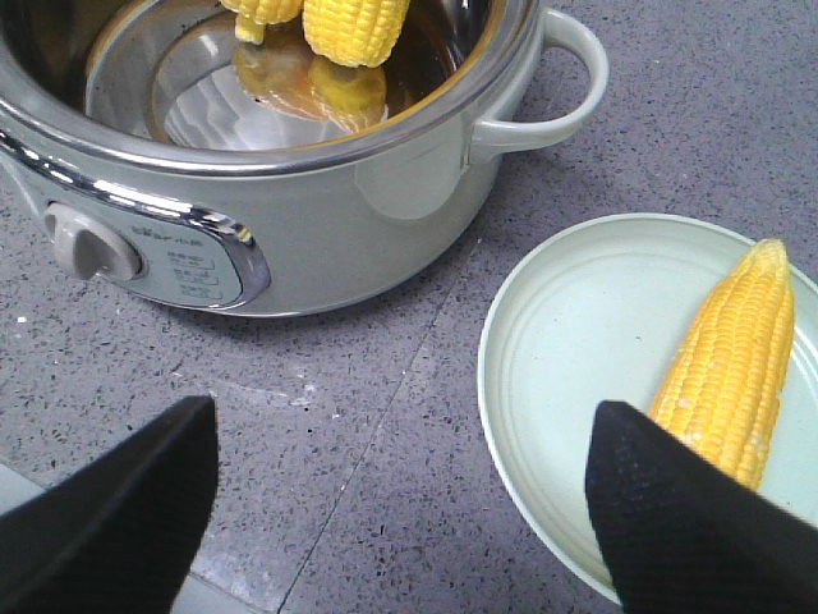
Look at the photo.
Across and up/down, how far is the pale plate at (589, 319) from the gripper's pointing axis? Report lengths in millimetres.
The gripper should go 97mm to the right and 65mm down.
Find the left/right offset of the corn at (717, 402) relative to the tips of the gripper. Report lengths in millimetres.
Looks like 134mm to the right.
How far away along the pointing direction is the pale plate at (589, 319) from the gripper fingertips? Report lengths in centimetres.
About 20.4cm along the axis.
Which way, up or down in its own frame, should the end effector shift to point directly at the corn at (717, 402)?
In the end effector's frame, pointing straight at the corn at (717, 402) requires the gripper to move down.
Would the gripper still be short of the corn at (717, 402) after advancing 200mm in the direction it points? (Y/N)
N.
